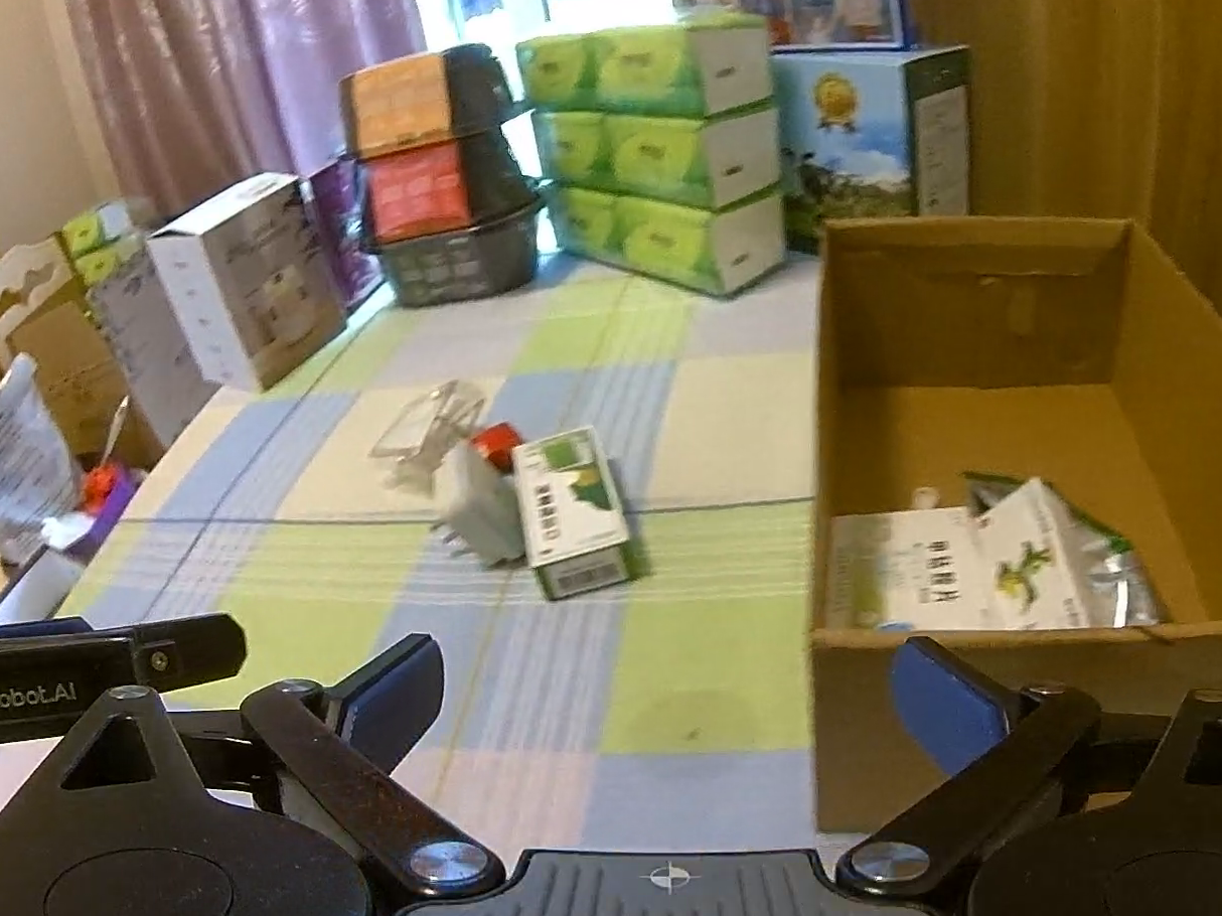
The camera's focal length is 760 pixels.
| closer one (the cardboard box at <874, 128>, the green-and-white carton at <578, 538>) | The green-and-white carton |
| required jaw opening for the green-and-white carton at <578, 538> | 5.7 cm |
| the cardboard box at <874, 128> to the green-and-white carton at <578, 538> dist | 43.0 cm |
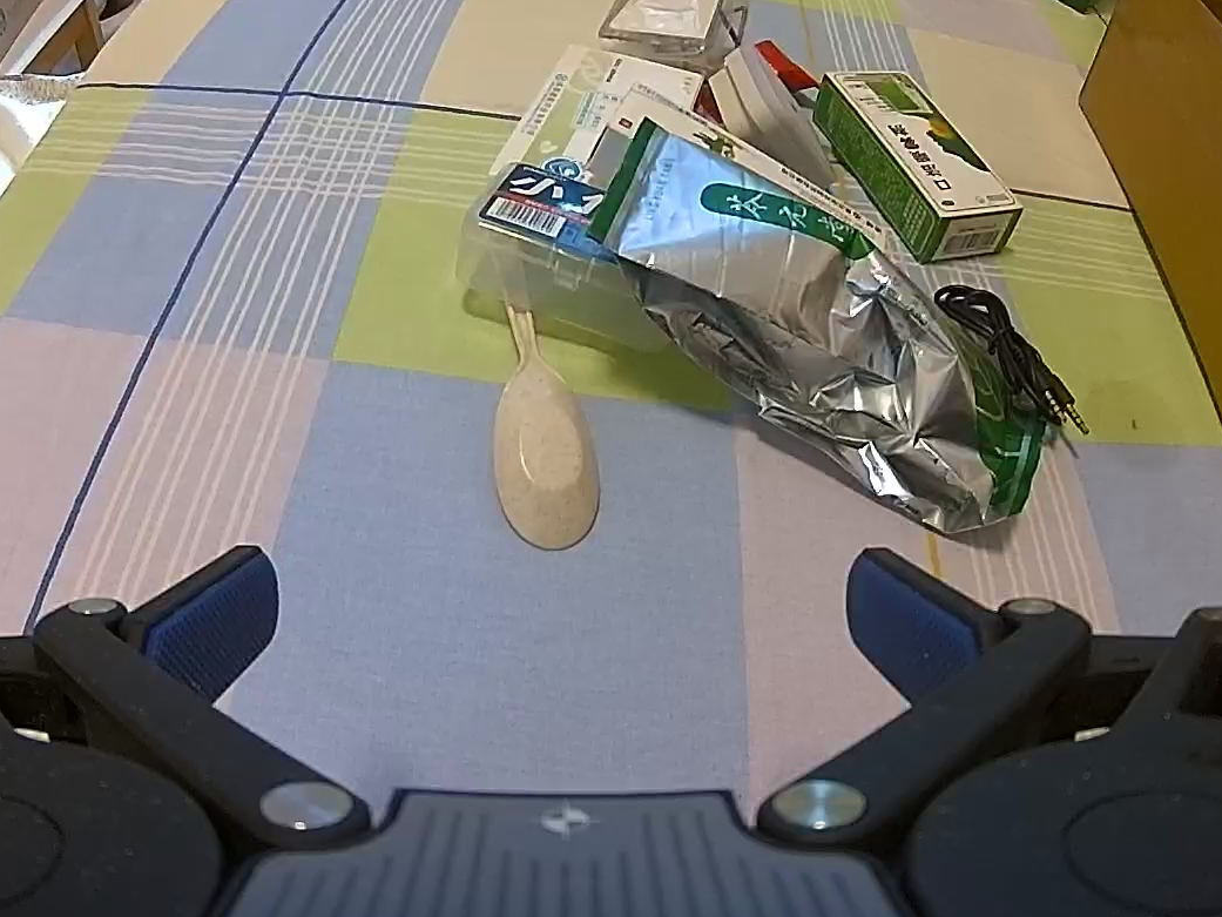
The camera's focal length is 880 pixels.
| closer one (the green spray box at <923, 175>, the beige spoon at <538, 450>) | The beige spoon |
| required jaw opening for the beige spoon at <538, 450> | 3.0 cm |
| the green spray box at <923, 175> to the beige spoon at <538, 450> dist | 23.1 cm |
